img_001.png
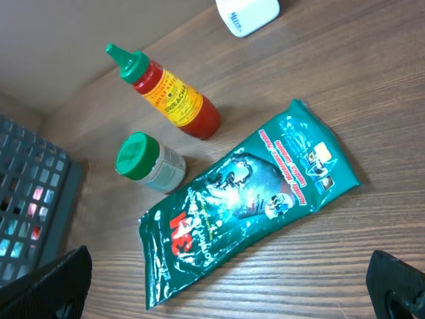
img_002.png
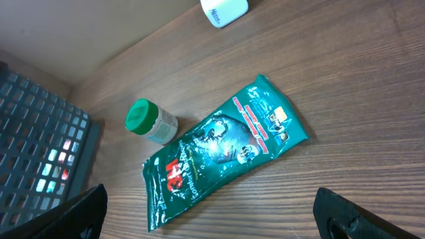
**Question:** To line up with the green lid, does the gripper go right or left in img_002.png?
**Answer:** Left

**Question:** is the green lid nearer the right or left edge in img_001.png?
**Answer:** Left

